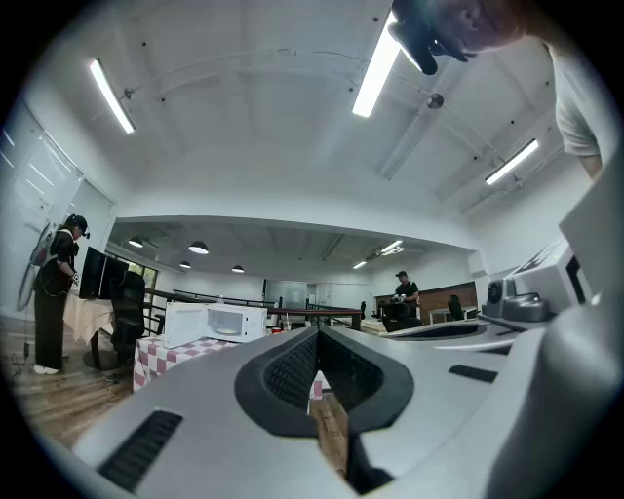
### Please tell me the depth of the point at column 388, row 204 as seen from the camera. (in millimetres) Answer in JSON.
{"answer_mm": 2413}

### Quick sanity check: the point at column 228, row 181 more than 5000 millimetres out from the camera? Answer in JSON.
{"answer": false}

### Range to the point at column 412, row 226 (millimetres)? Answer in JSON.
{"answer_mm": 2328}

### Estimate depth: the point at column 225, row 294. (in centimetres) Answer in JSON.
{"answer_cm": 551.6}

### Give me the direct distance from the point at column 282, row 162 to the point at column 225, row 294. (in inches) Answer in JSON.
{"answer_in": 219.3}

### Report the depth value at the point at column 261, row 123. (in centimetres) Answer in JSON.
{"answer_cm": 196.3}

